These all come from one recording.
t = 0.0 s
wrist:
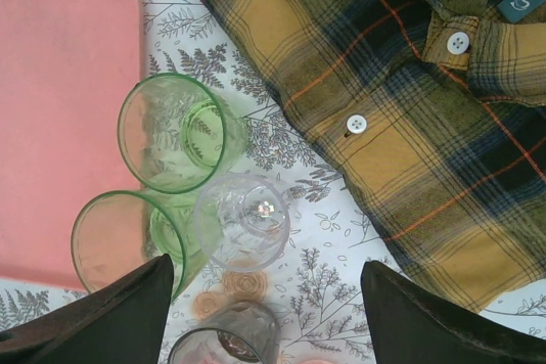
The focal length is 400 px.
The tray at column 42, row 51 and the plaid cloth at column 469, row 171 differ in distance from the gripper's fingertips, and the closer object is the plaid cloth.
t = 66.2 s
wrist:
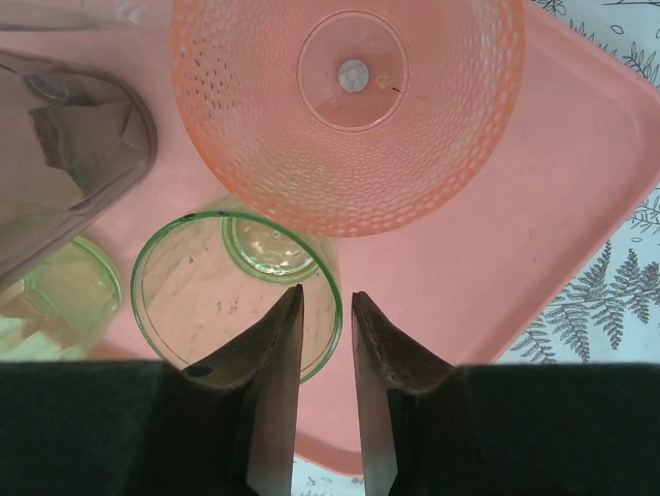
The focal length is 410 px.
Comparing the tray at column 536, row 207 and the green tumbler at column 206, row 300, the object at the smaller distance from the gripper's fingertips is the green tumbler.
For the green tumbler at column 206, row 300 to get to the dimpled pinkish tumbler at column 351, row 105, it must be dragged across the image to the right.
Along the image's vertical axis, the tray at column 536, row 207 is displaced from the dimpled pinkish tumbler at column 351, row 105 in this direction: down.
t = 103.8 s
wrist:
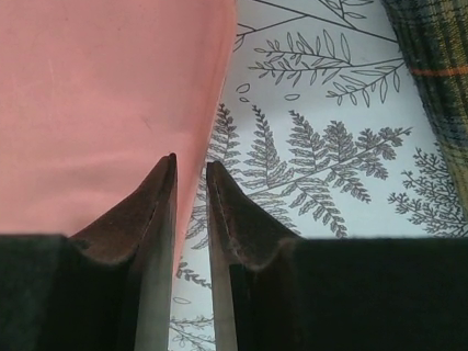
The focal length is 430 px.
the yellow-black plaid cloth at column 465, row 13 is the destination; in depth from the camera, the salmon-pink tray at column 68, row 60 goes closer
